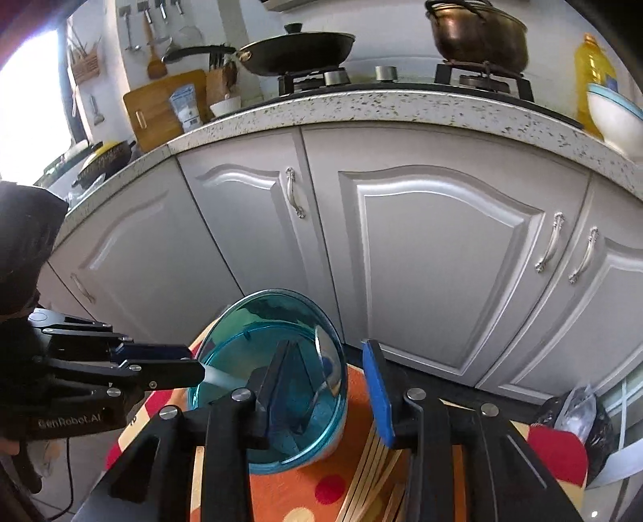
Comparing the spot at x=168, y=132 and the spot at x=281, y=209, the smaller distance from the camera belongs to the spot at x=281, y=209.
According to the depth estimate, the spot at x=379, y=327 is 64 cm from the camera.
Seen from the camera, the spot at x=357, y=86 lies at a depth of 29 cm.
